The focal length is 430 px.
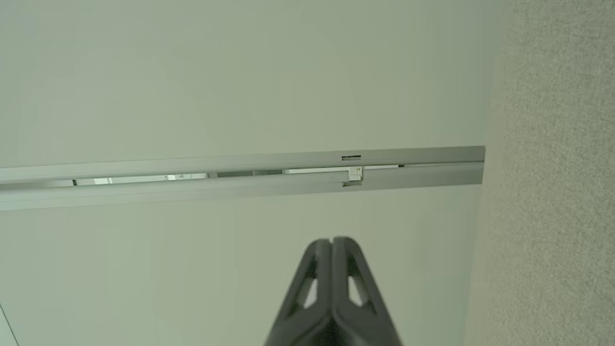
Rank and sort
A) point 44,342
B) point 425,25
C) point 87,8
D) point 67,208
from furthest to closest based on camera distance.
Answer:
1. point 44,342
2. point 67,208
3. point 425,25
4. point 87,8

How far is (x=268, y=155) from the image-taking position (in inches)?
22.38

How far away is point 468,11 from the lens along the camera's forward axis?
1.728 feet

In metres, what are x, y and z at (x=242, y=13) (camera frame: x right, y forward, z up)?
(-0.068, 0.479, 0.169)

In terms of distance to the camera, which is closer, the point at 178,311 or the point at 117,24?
the point at 117,24

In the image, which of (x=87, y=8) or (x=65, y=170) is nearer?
(x=87, y=8)

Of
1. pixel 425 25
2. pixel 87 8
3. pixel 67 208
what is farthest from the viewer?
pixel 67 208

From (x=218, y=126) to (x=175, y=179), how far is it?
10.2 centimetres

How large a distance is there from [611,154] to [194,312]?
20.99 inches

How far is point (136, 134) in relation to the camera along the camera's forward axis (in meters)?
0.532

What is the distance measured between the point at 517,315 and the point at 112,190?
504 millimetres

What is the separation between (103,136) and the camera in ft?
1.743

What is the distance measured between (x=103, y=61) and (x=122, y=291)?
11.54 inches

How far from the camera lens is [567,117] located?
9.05 inches

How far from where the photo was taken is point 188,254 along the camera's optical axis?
0.560 meters

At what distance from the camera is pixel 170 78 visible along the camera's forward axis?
49.2cm

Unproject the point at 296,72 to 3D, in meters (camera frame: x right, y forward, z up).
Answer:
(-0.012, 0.506, 0.114)

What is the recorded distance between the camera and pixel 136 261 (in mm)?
558

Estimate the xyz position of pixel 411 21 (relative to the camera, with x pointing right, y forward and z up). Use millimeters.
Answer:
(123, 524, 178)

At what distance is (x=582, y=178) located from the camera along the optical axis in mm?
215

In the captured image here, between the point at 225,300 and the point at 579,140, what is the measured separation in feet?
1.624

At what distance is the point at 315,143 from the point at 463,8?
0.239 meters

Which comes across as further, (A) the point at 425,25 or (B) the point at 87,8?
(A) the point at 425,25
